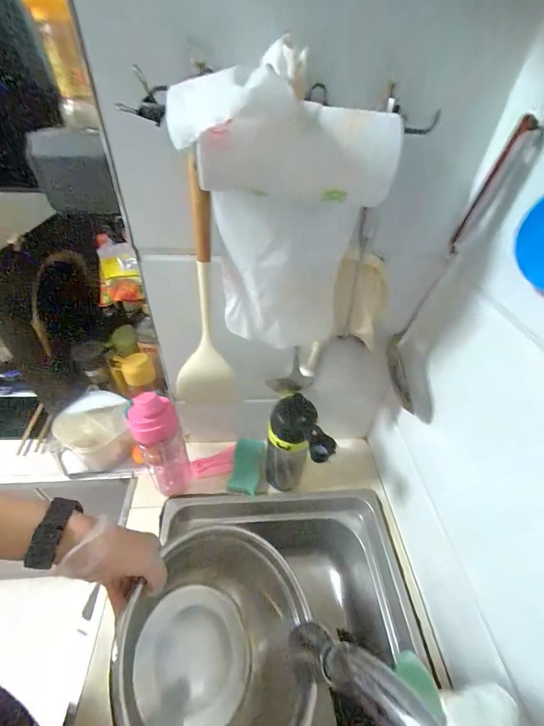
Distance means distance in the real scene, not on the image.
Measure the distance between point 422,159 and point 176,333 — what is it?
43.2cm

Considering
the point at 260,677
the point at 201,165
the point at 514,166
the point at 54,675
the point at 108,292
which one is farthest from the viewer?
the point at 54,675

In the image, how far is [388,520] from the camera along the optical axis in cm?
60.4

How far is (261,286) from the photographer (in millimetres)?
414

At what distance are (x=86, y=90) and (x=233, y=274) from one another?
234 millimetres

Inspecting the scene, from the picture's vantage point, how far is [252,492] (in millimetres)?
630

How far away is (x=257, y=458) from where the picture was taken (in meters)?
0.67

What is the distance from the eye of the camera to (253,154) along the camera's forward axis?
10.03 inches

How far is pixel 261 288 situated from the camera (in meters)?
0.42

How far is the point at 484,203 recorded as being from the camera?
0.34 metres

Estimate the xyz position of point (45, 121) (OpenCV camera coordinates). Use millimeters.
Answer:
(-261, -279, 363)

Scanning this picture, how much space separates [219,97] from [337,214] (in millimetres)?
151

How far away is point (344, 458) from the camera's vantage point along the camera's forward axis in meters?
0.71

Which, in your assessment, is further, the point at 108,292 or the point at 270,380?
the point at 108,292

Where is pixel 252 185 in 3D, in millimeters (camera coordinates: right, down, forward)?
(-18, -165, 292)

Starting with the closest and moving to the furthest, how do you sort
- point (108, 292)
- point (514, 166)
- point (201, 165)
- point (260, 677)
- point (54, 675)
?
point (201, 165)
point (514, 166)
point (260, 677)
point (108, 292)
point (54, 675)

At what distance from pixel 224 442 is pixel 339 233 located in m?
0.53

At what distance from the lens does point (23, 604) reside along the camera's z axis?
30.30 inches

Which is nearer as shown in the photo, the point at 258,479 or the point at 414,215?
the point at 414,215

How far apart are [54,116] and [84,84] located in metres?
0.06

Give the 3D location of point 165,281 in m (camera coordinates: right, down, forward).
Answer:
(-0.157, -0.120, 0.460)

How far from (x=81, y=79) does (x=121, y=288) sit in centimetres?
34.8

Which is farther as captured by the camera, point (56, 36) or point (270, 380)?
point (270, 380)
